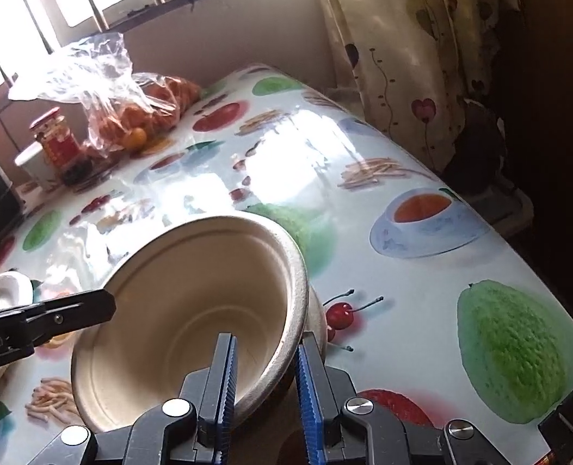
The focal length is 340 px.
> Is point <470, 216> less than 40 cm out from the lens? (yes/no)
Yes.
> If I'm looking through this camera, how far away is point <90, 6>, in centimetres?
Approximately 52.7 cm.
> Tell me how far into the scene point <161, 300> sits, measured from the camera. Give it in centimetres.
Approximately 18.8 cm.
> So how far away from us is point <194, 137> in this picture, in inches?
Approximately 18.6 in.
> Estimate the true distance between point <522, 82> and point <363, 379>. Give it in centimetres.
Approximately 89.8 cm.
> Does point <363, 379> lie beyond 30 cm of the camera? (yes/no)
No.
